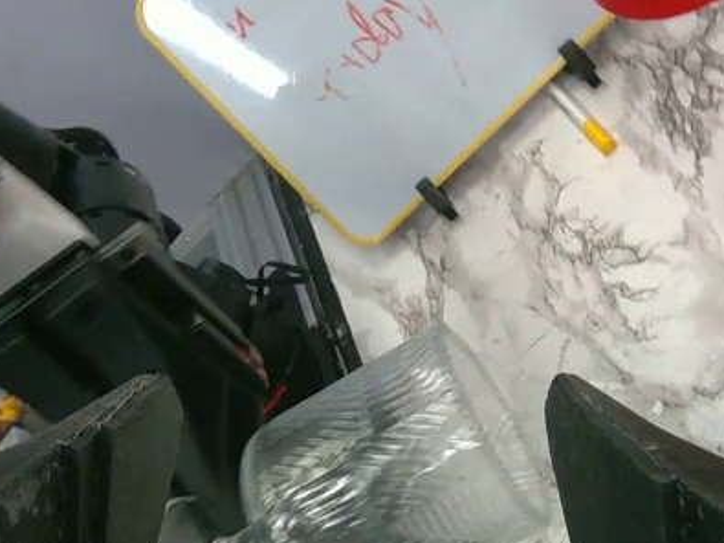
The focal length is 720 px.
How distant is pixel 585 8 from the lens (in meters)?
0.54

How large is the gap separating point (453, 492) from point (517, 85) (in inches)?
17.29

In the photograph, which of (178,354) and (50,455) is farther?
(178,354)

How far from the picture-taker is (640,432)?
10.4 centimetres

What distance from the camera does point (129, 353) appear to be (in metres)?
0.25

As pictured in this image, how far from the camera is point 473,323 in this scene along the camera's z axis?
0.53 meters

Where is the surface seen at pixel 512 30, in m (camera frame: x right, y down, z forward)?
(0.115, -0.184, 0.552)

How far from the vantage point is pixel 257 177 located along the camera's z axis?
2.761 ft

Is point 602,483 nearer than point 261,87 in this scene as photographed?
Yes

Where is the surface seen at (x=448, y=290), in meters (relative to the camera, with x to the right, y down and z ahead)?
(0.068, 0.015, 0.564)

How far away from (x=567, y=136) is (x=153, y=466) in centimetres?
48.2

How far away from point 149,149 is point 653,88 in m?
0.54

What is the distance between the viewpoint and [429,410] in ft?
0.62

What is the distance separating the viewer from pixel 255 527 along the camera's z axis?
204mm

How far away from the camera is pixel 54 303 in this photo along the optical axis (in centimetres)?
23.7

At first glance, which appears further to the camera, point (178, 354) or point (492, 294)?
point (492, 294)

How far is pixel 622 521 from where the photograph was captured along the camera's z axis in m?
0.10

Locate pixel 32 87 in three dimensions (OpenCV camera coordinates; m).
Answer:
(-0.332, -0.185, 0.737)

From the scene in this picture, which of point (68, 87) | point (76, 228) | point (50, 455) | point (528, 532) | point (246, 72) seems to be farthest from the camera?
point (68, 87)

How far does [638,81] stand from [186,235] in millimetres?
569

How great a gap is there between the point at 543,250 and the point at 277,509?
36.4 cm

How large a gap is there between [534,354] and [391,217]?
18.2 cm

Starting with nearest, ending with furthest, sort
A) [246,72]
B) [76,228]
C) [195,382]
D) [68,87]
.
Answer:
[76,228], [195,382], [246,72], [68,87]
